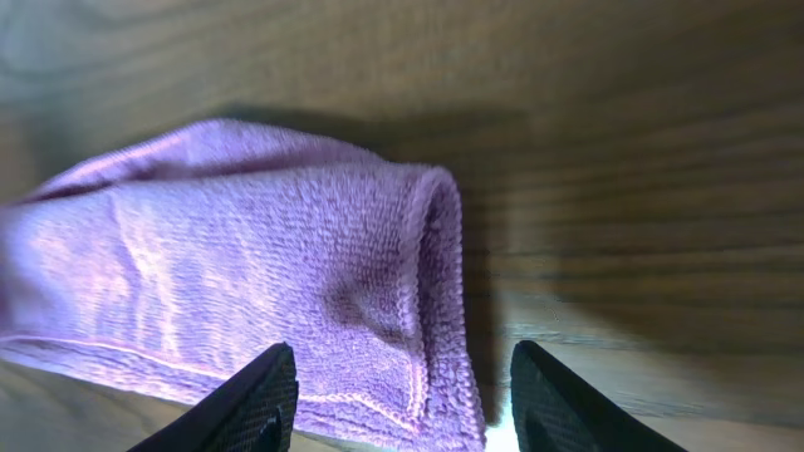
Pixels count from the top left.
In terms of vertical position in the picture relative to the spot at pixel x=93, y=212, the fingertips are further down.
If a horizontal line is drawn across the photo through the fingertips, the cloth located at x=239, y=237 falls above it.
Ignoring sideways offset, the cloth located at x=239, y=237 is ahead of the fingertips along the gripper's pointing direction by 1.9 inches.
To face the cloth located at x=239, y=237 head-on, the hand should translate 2.1 inches left and 0.4 inches up.
